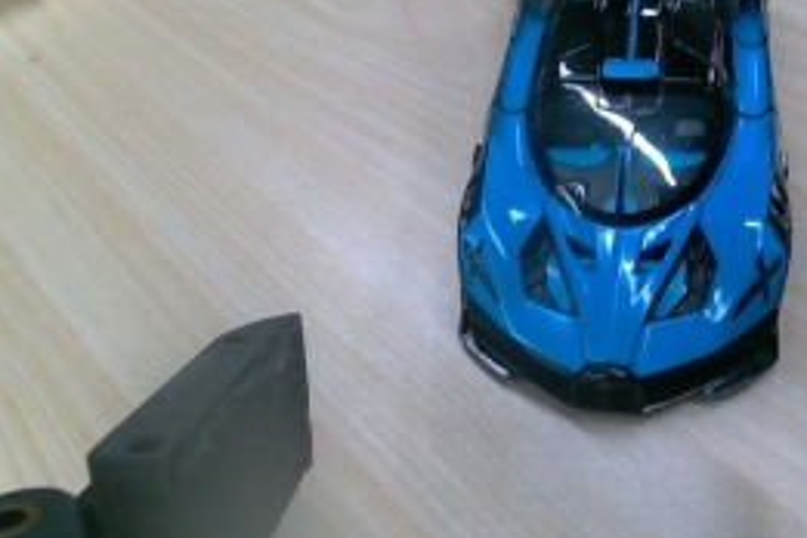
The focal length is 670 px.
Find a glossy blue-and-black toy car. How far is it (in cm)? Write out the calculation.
Location: (626, 221)
Edges: (474, 174), (783, 174)
Size in pixels = 783 - 474 = 309 px
Actual size ~ 6.5 cm
Depth = focal length * actual size / size in pixels = 670 * 6.5 / 309 = 14.1 cm
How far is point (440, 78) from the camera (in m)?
0.198
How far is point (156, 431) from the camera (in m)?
0.065
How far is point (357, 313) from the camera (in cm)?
16.0
